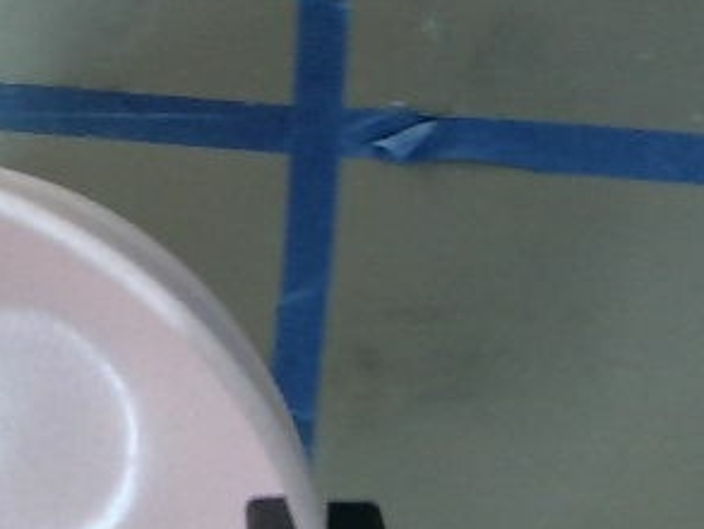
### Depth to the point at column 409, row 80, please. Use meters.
That's 0.217 meters.

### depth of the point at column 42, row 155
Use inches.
I'd estimate 8.7 inches.

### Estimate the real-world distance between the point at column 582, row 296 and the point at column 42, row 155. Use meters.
Roughly 0.113 meters.

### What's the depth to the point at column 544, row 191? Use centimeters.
The camera is 22.4 centimeters from the point at column 544, row 191.

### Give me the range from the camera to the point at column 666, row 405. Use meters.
It's about 0.238 meters away.

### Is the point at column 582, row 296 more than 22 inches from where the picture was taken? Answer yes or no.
No

